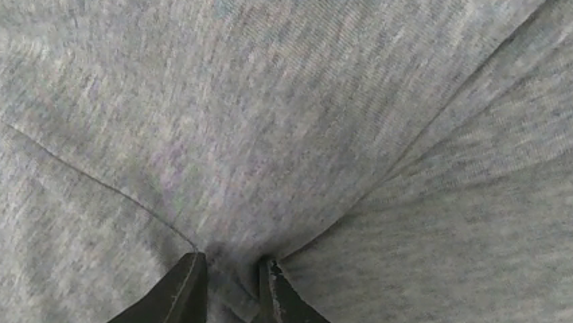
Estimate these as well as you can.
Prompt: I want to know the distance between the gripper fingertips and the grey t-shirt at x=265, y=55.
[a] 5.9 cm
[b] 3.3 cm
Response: a

